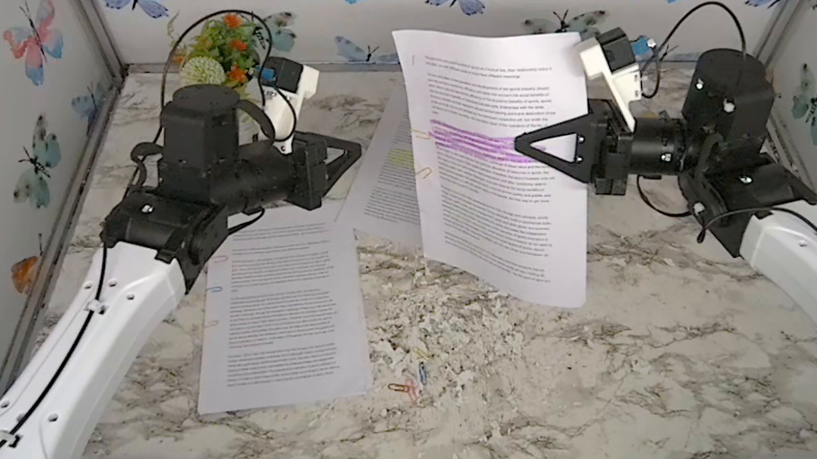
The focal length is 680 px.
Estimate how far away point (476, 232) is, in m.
0.764
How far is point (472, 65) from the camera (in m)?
0.673
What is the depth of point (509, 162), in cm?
69.1
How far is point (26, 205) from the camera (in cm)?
101.6
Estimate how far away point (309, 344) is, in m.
0.909
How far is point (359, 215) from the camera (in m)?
1.025
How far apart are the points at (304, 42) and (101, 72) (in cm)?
37.1
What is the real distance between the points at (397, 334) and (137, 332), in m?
0.474
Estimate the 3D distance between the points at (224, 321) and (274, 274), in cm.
9.3
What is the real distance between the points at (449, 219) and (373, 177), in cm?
31.0
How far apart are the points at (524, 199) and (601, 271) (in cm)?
35.3
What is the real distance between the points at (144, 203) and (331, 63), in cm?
75.5
